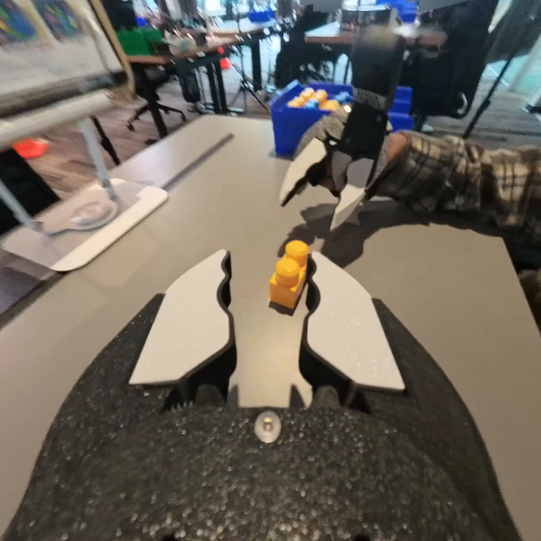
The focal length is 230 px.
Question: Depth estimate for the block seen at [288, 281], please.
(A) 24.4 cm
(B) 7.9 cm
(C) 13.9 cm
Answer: (A)

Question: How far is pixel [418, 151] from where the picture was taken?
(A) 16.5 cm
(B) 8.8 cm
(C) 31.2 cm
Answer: (C)

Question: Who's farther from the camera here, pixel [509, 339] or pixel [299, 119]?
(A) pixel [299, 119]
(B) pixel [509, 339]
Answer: (A)

